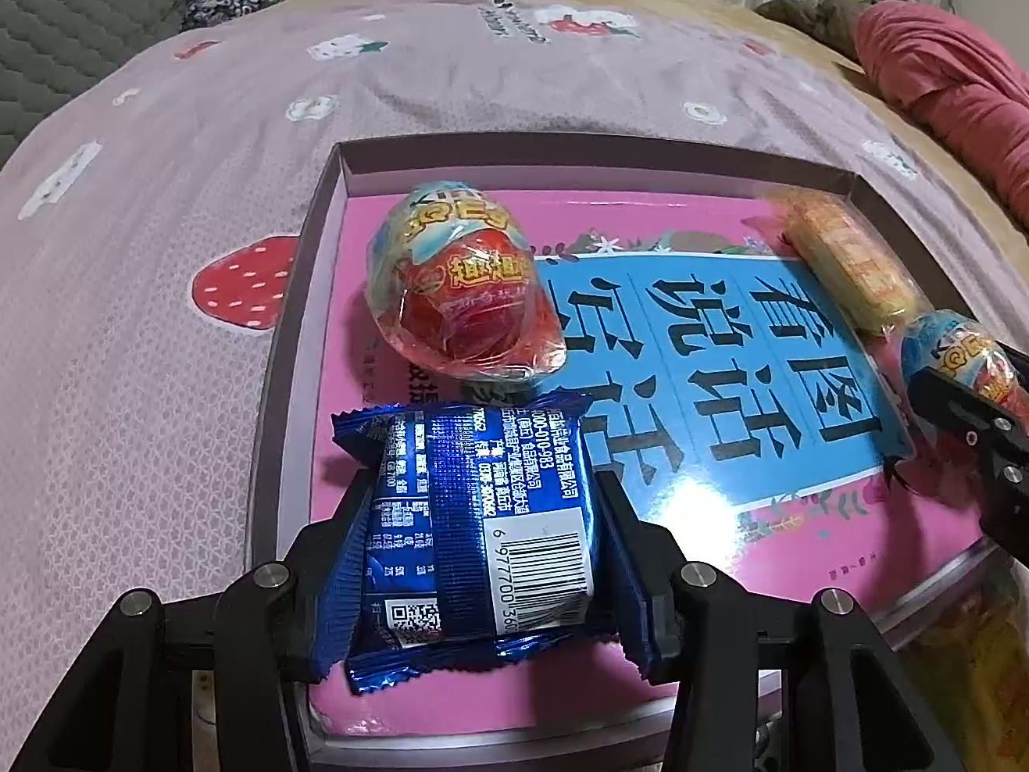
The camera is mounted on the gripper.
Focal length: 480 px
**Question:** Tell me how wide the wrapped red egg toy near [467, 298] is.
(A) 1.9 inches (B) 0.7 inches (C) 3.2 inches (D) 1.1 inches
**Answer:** A

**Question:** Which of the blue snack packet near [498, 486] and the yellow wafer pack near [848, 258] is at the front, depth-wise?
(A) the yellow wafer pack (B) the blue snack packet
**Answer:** B

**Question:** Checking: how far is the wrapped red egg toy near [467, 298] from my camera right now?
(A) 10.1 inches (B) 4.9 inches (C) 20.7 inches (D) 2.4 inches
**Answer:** B

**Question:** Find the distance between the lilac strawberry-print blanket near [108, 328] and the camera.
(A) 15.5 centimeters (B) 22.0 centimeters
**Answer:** A

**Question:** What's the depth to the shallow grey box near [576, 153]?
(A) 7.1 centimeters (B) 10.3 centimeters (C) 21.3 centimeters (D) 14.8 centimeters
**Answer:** C

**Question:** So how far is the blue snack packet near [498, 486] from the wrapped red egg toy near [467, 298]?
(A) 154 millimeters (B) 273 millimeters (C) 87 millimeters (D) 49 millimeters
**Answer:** D

